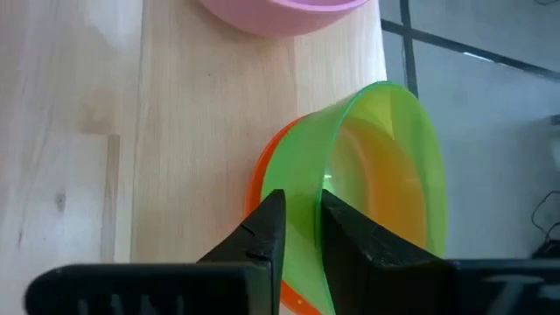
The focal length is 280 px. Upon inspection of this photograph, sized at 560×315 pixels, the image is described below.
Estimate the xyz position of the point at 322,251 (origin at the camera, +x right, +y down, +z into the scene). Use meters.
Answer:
(0.014, 0.031, 0.094)

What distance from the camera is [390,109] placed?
0.470ft

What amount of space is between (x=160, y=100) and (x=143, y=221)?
0.073 meters

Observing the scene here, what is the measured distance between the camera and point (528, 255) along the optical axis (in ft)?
5.971

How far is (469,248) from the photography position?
1648mm

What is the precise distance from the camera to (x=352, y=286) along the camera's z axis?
71 mm

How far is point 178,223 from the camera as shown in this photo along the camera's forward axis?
0.546 feet

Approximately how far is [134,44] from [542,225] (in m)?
2.578

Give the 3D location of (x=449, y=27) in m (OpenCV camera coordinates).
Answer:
(1.170, -0.901, 1.948)

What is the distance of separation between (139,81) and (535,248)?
2522mm

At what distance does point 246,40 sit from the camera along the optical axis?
0.662 feet

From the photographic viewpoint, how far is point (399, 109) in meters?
0.143

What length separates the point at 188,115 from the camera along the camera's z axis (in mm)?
179

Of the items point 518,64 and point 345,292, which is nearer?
point 345,292

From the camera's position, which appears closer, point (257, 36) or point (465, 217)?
point (257, 36)

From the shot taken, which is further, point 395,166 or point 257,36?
point 257,36

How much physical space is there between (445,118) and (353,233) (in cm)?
198.8

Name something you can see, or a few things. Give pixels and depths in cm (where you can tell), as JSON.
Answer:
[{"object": "orange bowl", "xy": [255, 185]}, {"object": "green bowl", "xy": [376, 175], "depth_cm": 16.4}]
